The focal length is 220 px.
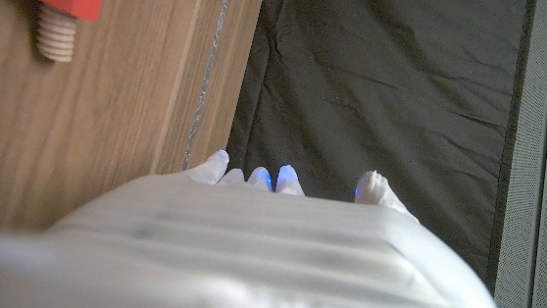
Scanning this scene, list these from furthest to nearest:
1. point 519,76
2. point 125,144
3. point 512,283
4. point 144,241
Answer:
point 512,283, point 519,76, point 125,144, point 144,241

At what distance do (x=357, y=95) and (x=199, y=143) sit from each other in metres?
0.446

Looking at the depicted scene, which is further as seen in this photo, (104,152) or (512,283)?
(512,283)

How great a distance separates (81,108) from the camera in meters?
0.129

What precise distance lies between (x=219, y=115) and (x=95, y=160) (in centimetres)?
28.5

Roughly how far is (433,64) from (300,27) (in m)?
0.396

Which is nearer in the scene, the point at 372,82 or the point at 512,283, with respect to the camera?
the point at 372,82

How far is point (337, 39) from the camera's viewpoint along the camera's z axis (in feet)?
1.990

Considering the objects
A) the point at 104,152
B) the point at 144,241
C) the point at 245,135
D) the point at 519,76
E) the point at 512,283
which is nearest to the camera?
the point at 144,241

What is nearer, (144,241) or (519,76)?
(144,241)

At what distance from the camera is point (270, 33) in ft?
1.958

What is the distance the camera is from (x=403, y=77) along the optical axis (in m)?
0.610

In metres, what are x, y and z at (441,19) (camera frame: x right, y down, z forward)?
(0.496, -0.367, 0.634)

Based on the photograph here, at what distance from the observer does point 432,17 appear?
0.632 metres

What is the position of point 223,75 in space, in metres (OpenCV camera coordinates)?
(-0.090, -0.133, 0.399)

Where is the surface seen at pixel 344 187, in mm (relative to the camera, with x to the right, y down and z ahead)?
(188, 83, 571)

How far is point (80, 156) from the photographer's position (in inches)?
5.34

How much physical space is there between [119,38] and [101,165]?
0.079m

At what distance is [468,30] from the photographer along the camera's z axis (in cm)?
63.7

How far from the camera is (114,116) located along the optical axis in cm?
15.5

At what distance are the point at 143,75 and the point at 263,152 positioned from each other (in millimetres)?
403

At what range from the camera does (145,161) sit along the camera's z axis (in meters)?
0.208

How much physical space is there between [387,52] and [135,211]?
71.4 centimetres
